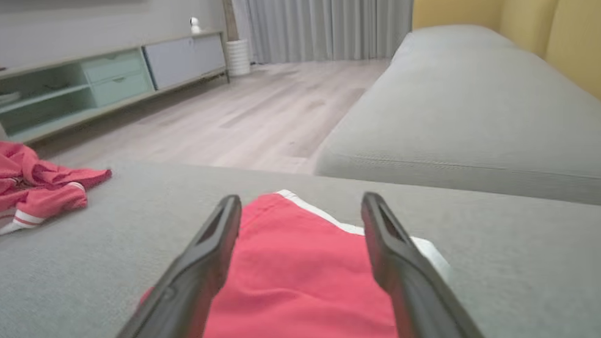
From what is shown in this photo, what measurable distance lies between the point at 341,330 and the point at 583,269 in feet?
0.673

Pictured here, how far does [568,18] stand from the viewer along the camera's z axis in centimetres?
100.5

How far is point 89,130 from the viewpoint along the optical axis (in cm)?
213.6

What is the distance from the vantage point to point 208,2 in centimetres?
316.6

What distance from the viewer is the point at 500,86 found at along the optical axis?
710 millimetres

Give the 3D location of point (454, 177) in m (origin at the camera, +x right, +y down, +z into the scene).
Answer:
(0.243, 0.014, 0.478)

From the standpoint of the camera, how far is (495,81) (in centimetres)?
75.3

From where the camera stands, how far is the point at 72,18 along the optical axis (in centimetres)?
202.6

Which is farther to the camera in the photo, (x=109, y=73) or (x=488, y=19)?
(x=488, y=19)

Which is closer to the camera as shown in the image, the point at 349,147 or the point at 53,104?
the point at 349,147

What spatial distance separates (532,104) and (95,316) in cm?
75.6

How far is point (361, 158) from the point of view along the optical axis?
54.1 cm

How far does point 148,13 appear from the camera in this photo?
254.4 centimetres

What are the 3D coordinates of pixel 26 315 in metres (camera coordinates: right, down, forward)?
(-0.230, 0.123, 0.236)

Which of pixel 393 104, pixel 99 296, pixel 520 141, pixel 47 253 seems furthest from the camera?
pixel 393 104

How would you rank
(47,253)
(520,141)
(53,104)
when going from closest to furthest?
(47,253)
(520,141)
(53,104)

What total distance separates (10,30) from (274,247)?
2.447 m

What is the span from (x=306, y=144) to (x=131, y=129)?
1.345 m

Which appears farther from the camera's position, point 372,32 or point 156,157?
point 372,32

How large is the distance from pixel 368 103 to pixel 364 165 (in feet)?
0.886

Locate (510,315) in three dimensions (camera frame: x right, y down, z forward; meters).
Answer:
(0.137, 0.096, 0.190)

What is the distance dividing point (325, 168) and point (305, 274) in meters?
0.396

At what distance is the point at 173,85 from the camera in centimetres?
243.8
